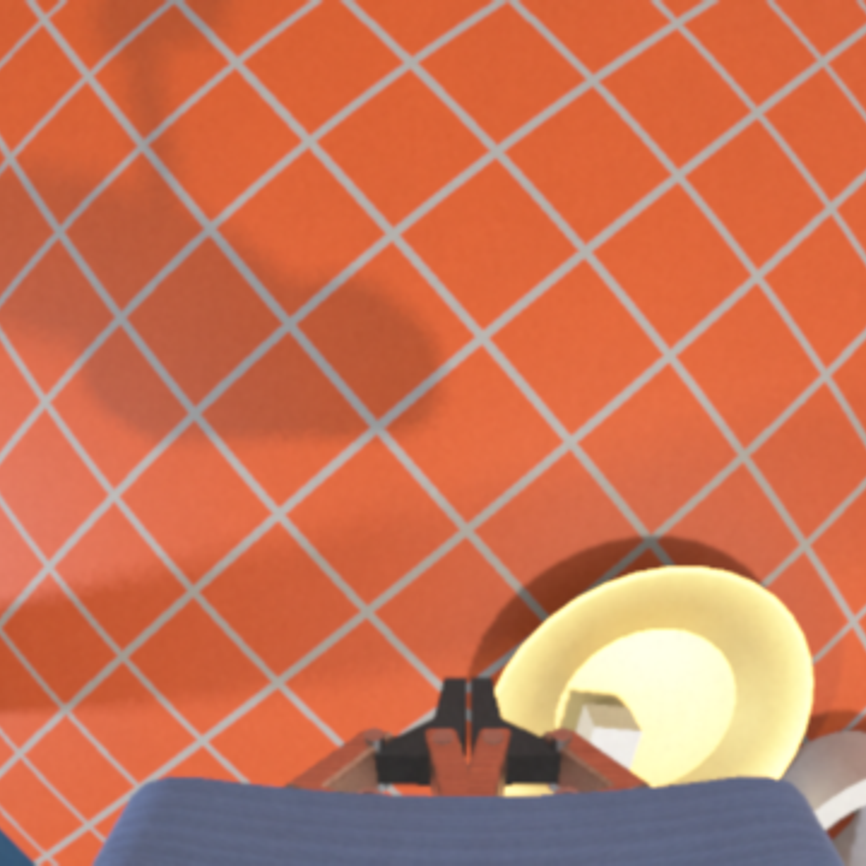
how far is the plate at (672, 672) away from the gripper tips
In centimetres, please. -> 17.0
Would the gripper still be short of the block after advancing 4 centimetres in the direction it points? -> Yes.
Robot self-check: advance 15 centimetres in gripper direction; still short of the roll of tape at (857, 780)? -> No.
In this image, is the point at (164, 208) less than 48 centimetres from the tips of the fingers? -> Yes.
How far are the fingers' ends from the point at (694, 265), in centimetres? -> 21.1
